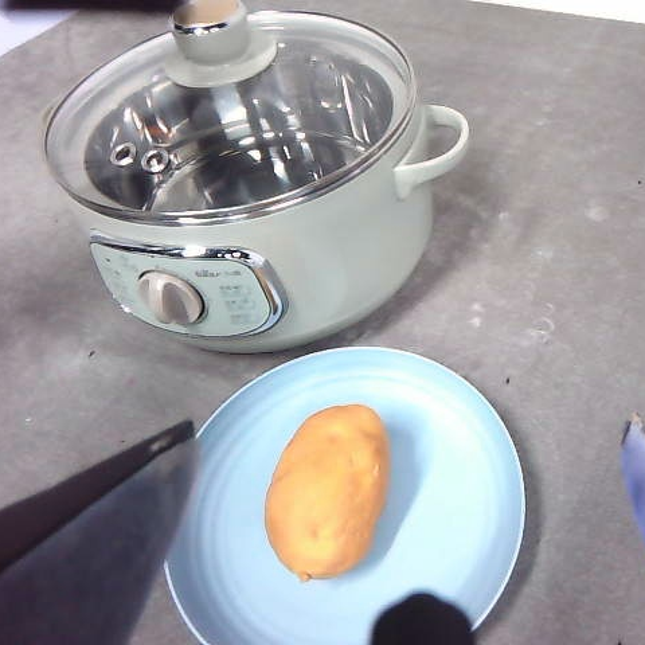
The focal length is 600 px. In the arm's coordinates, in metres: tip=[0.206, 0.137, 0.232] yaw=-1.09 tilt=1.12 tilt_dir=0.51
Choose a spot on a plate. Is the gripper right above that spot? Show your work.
Plate: at (472, 458)
Where the gripper would land: below the picture
Error right in the picture ≈ 0.030 m
Error up in the picture ≈ 0.116 m
Picture right, in the arm's axes = (cos(yaw), sin(yaw)) = (cos(-1.09), sin(-1.09)) = (0.462, -0.887)
Picture up, in the arm's axes = (-sin(yaw), cos(yaw)) = (0.887, 0.462)
Move = error right × picture right + error up × picture up = 0.030 × (0.462, -0.887) + 0.116 × (0.887, 0.462) = (0.117, 0.027) m
Goal = tip + move = (0.206, 0.137) + (0.117, 0.027) = (0.323, 0.164) m
Distance to move = √(0.117² + 0.027²) = 0.120 m
Lined up (within 0.02 m)? 0.120 ≥ 0.02, so no
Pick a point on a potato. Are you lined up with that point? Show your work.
Potato: at (328, 488)
Where the gripper would land: below the picture
Error right in the picture ≈ -0.047 m
Error up in the picture ≈ 0.073 m
Picture right, in the arm's axes = (cos(yaw), sin(yaw)) = (cos(-1.09), sin(-1.09)) = (0.462, -0.887)
Picture up, in the arm's axes = (-sin(yaw), cos(yaw)) = (0.887, 0.462)
Move = error right × picture right + error up × picture up = -0.047 × (0.462, -0.887) + 0.073 × (0.887, 0.462) = (0.043, 0.075) m
Goal = tip + move = (0.206, 0.137) + (0.043, 0.075) = (0.249, 0.212) m
Distance to move = √(0.043² + 0.075²) = 0.086 m
Lined up (within 0.02 m)? 0.086 ≥ 0.02, so no
